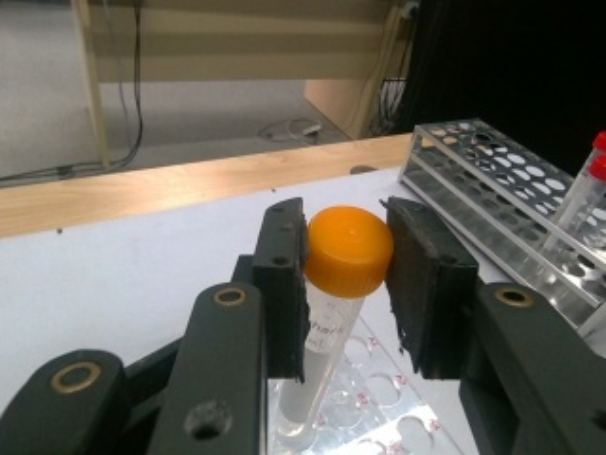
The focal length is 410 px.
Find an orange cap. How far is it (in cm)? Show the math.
Pixel: (349, 234)
Endpoints: (311, 248), (390, 256)
Size in the image = √((390 - 311)² + (256 - 248)²) = 79 px
Real size ≈ 1.9 cm
Depth = focal length · real size / size in the image = 410 · 1.9 / 79 = 9.9 cm
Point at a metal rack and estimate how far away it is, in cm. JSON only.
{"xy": [485, 182], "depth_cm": 37.8}
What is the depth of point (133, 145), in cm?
167.0
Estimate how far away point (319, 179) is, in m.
0.498
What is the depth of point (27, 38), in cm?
245.2
